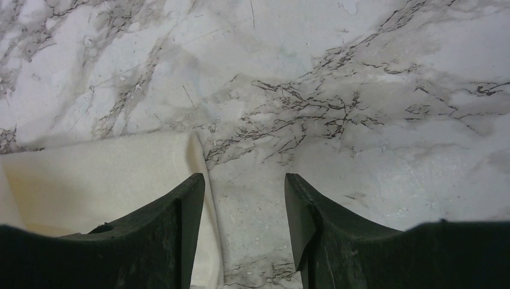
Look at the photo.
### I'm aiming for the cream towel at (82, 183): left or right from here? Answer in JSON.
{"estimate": "left"}

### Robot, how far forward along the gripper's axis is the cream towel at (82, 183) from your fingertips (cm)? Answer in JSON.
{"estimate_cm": 6.3}

